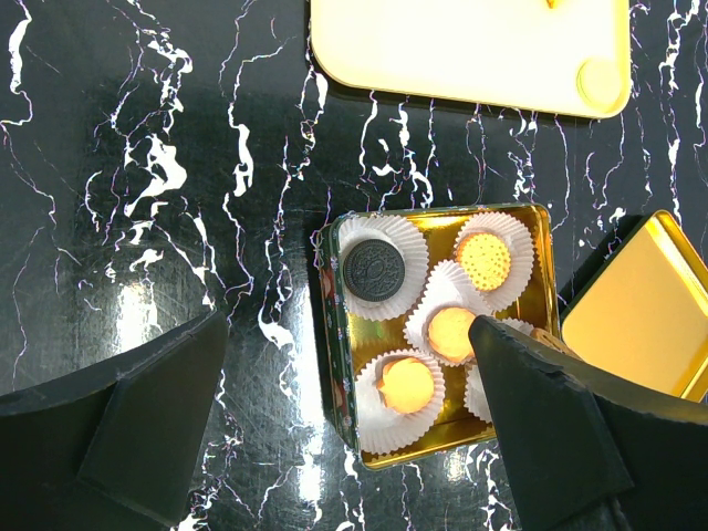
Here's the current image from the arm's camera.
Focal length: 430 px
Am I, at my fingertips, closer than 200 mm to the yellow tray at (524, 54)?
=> No.
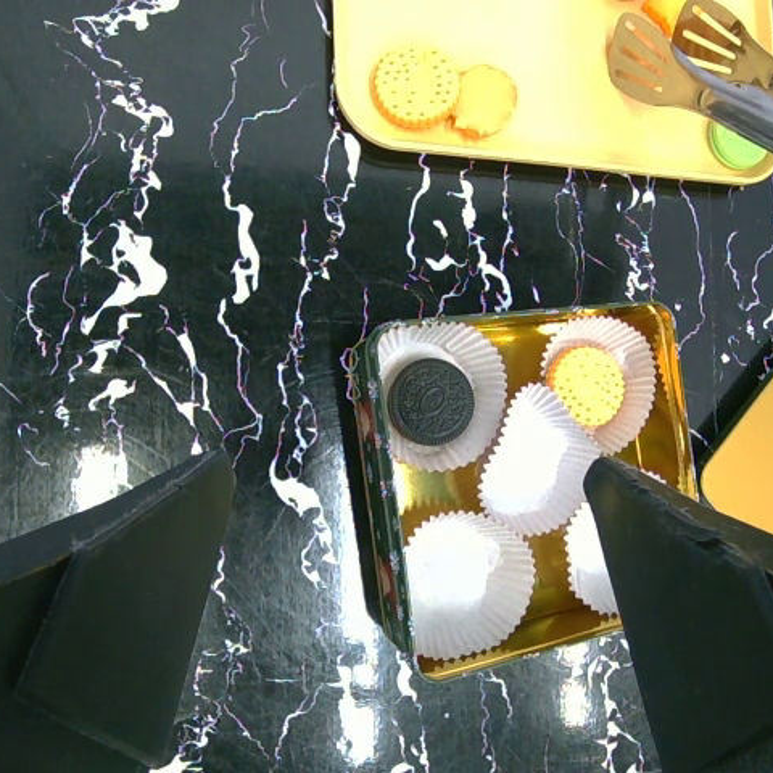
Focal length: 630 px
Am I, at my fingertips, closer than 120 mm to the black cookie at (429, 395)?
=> No.
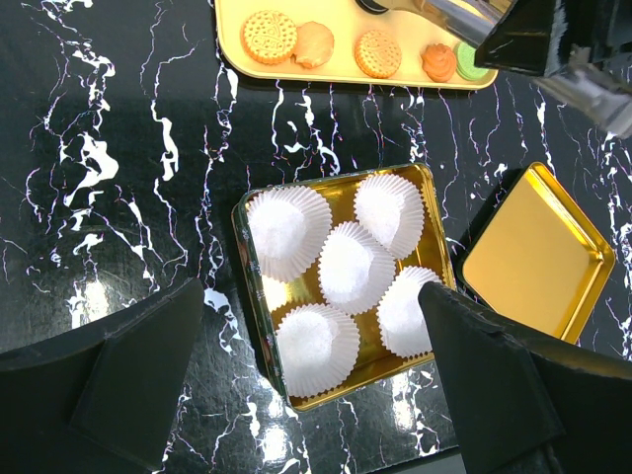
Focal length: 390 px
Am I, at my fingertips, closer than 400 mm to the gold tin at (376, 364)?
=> Yes.
